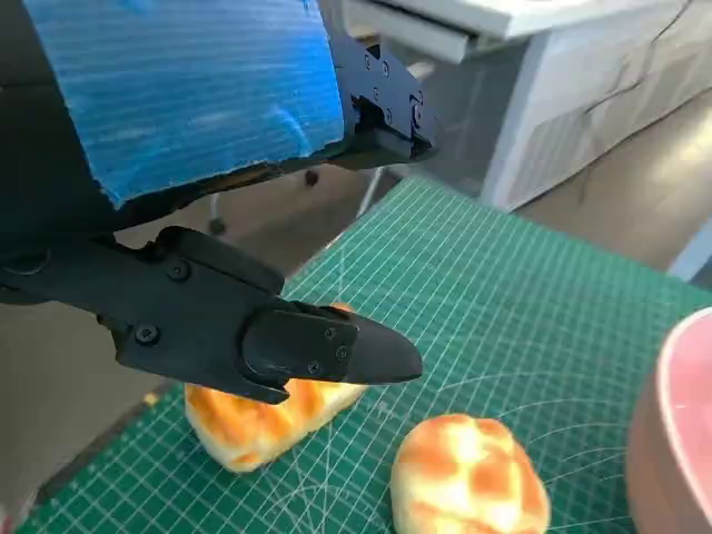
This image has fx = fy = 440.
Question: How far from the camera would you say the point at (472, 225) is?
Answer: 40.6 centimeters

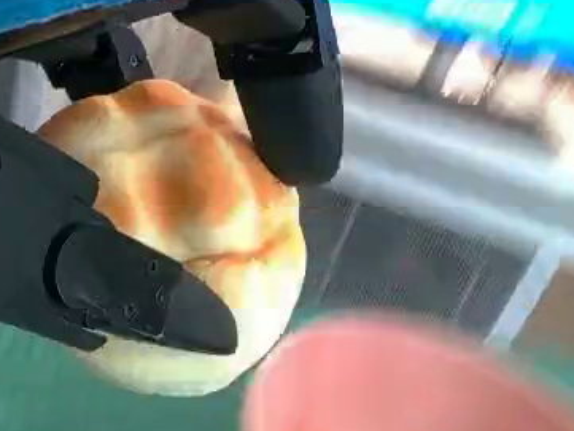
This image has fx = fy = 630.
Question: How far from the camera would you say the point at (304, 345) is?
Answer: 30.7 centimeters

